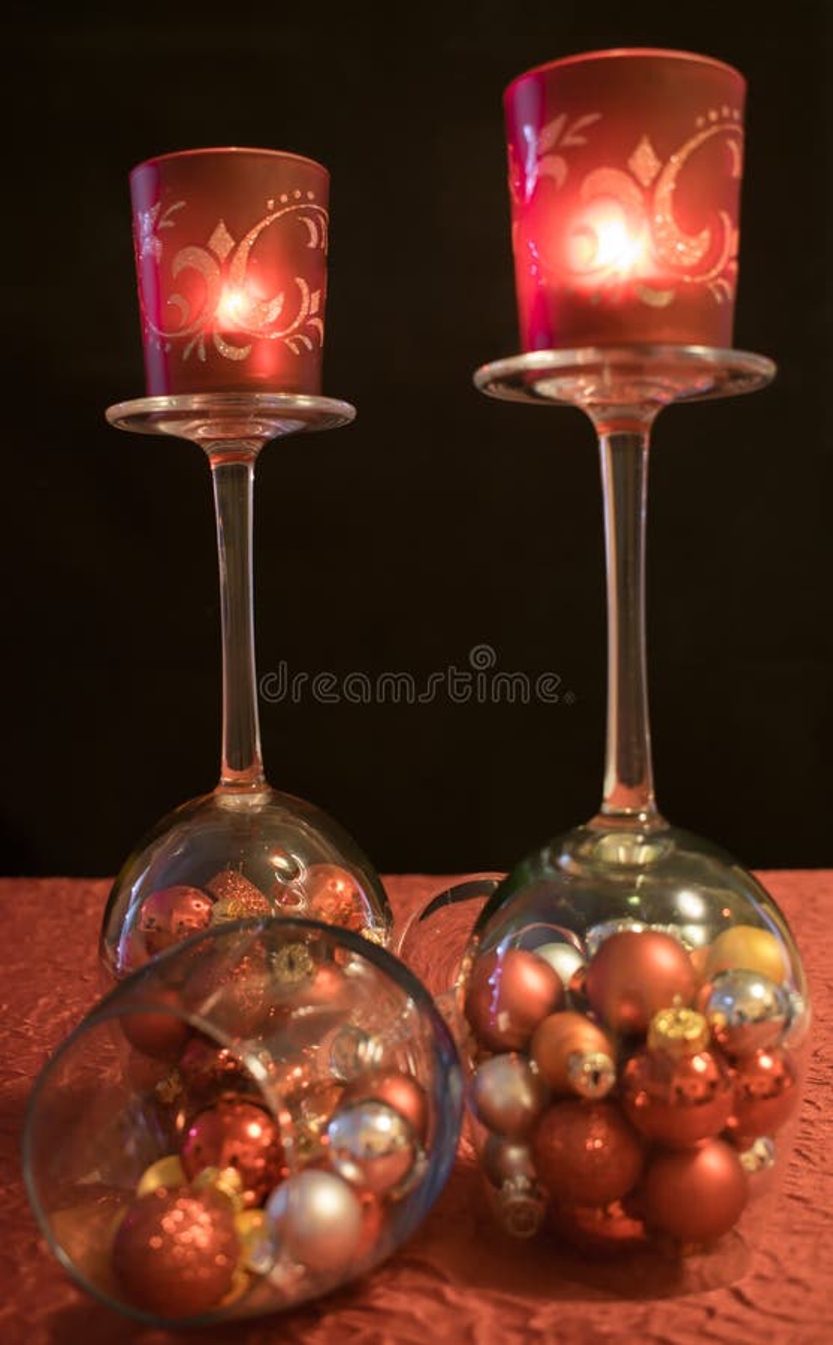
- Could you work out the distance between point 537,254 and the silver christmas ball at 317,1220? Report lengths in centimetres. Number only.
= 25.6
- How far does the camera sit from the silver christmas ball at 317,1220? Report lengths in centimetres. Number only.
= 53.1
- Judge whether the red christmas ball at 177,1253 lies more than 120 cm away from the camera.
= no
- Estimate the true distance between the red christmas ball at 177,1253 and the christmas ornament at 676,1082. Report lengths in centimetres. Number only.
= 12.8
